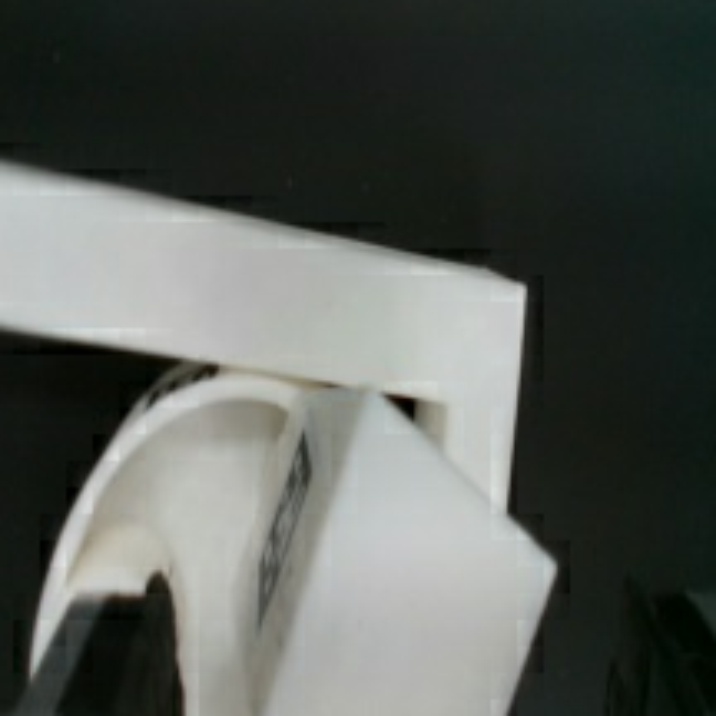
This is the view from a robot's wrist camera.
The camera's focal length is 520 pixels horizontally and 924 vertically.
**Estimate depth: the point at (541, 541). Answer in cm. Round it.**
19 cm

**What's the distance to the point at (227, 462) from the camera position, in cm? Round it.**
15 cm

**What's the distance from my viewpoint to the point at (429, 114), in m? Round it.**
0.16 m

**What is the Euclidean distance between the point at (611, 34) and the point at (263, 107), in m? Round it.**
0.11 m

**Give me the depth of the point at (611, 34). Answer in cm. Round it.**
17 cm

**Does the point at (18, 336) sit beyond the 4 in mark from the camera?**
yes

